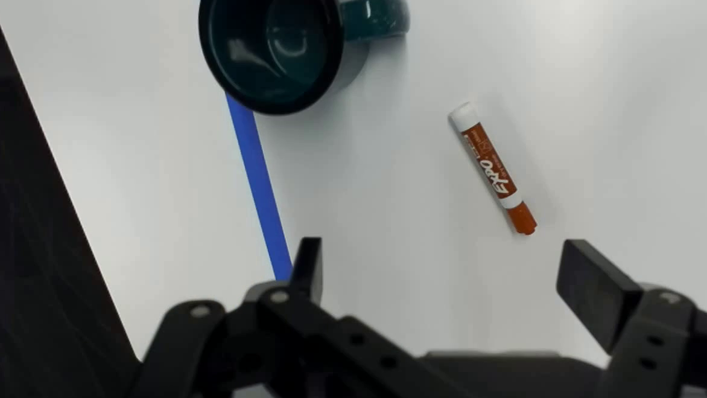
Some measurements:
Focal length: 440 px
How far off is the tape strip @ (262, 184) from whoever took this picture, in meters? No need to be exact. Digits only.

0.43

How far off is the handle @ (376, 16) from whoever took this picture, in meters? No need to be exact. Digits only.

0.28

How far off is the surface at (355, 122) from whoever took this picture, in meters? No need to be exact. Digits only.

0.39

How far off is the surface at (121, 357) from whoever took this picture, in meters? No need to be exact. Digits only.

1.84

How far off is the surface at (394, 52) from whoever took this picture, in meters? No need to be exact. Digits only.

0.36

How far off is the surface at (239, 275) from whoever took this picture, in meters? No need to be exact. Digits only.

0.48

